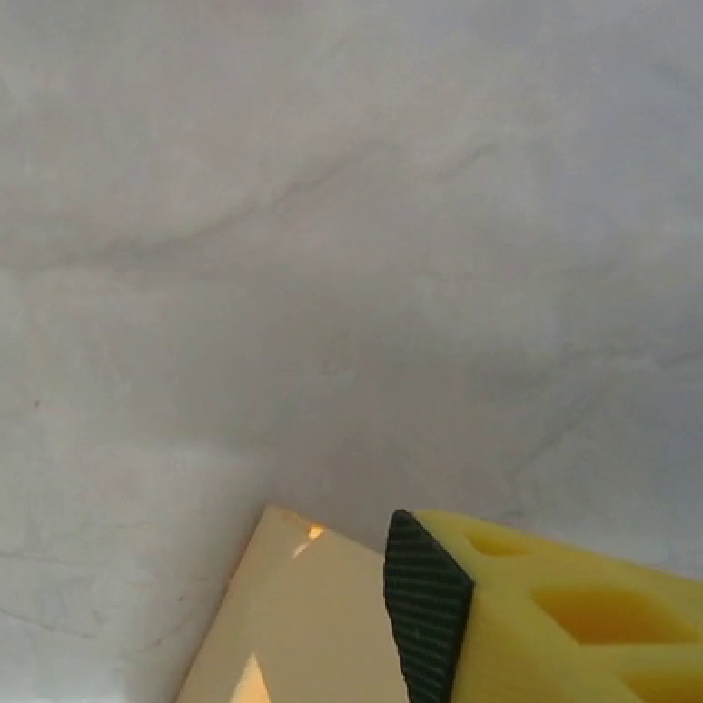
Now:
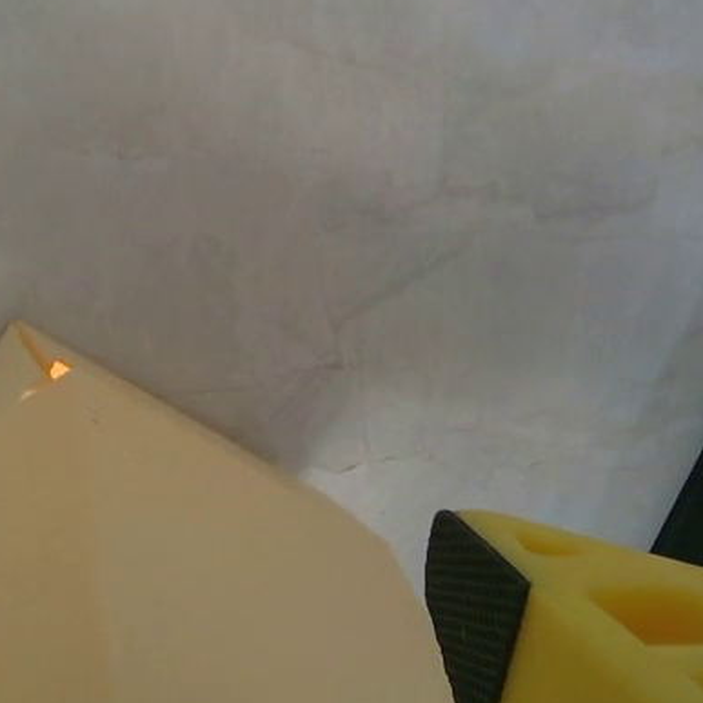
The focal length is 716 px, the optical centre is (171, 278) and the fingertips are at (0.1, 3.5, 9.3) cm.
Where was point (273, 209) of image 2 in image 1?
[438, 392]
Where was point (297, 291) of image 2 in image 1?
[471, 453]
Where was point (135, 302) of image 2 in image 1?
[350, 477]
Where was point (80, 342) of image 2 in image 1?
[316, 513]
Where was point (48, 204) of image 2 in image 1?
[281, 412]
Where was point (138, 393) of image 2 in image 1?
[367, 547]
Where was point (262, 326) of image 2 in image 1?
[450, 485]
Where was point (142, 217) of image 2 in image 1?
[345, 412]
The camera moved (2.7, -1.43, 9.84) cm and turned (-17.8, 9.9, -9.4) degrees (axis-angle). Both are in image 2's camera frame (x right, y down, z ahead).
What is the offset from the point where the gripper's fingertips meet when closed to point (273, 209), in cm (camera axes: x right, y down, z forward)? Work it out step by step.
Match in image 1: (438, 392)
Lens distortion: small
With the camera's turn undone = (438, 392) rotated by (17.8, -9.9, 9.4) degrees = (300, 198)
Disparity in x = 300 - 273 = 27 px
Pixels from centre = 300 - 171 = 129 px
Depth = (focal length * move right - pixels from centre * move ahead) / disparity = (716 * 2.7 - 129 * 9.84) / 27 = (1933.2 - 1269.36) / 27 = 663.84 / 27 = 24.6 cm
Right of the camera = (x - centre x) * depth / focal length = (273 - 171) * 24.6 / 716 = 3.5 cm
Down from the camera = (y - centre y) * depth / focal length = (209 - 278) * 24.6 / 716 = -2.4 cm
From the fingertips = (right, down, depth) - fingertips = (3.5, -2.4, 24.6) - (0.1, 3.5, 9.3) = (3.4, -5.9, 15.3) cm
Between the fingers? no
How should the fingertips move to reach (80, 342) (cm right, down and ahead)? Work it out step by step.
Match in image 1: (316, 513)
Lens distortion: small
With the camera's turn undone = (316, 513) rotated by (17.8, -9.9, 9.4) degrees = (166, 290)
Disparity in x = 166 - 80 = 86 px
Pixels from centre = 166 - 171 = -5 px
Depth = (focal length * move right - pixels from centre * move ahead) / disparity = (716 * 2.7 - (-5) * 9.84) / 86 = (1933.2 - (-49.2)) / 86 = 1982.4 / 86 = 23.1 cm
Right of the camera = (x - centre x) * depth / focal length = (80 - 171) * 23.1 / 716 = -2.9 cm
Down from the camera = (y - centre y) * depth / focal length = (342 - 278) * 23.1 / 716 = 2.1 cm
From the fingertips = (right, down, depth) - fingertips = (-2.9, 2.1, 23.1) - (0.1, 3.5, 9.3) = (-3.0, -1.4, 13.8) cm
Between the fingers? no
